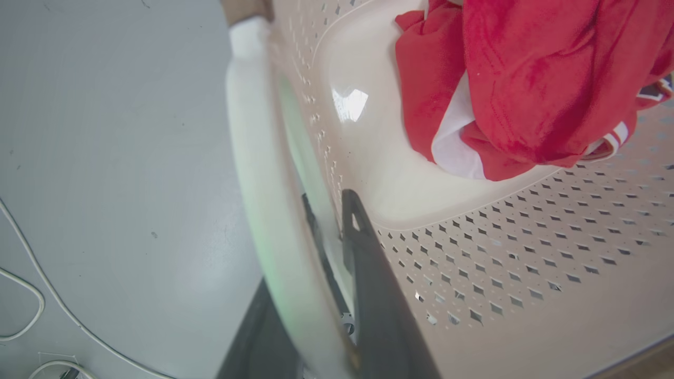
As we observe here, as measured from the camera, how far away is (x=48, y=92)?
1.320 ft

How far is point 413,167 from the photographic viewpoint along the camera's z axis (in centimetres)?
26.3

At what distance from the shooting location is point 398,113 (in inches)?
9.97

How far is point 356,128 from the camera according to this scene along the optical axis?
25.5 cm

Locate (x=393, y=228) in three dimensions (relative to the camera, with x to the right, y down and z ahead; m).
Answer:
(0.065, 0.054, 0.295)

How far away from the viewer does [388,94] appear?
0.25 m

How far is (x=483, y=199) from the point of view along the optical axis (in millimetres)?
276

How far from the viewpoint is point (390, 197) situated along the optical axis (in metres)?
0.28

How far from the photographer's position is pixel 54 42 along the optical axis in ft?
1.27

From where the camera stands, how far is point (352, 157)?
267mm

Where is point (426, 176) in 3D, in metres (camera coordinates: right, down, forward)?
(0.092, -0.005, 0.264)
